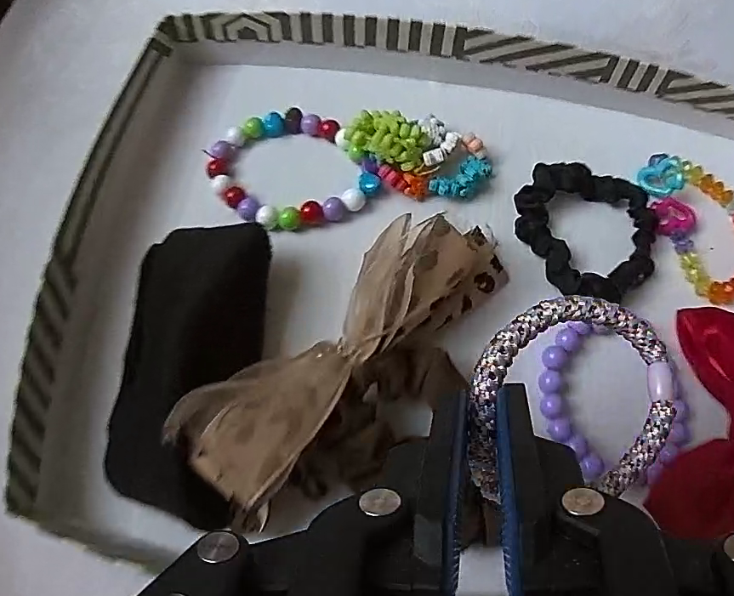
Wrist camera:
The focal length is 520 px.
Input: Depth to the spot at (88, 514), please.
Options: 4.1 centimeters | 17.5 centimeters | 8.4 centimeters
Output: 17.5 centimeters
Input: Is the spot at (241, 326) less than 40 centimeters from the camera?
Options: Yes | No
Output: Yes
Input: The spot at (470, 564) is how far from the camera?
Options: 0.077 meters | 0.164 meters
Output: 0.164 meters
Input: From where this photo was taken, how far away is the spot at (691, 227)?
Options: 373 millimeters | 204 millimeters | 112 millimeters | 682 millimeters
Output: 204 millimeters
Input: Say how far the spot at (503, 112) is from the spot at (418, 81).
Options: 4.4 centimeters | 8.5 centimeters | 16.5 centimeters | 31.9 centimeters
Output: 4.4 centimeters
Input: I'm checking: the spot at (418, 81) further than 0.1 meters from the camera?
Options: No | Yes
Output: Yes
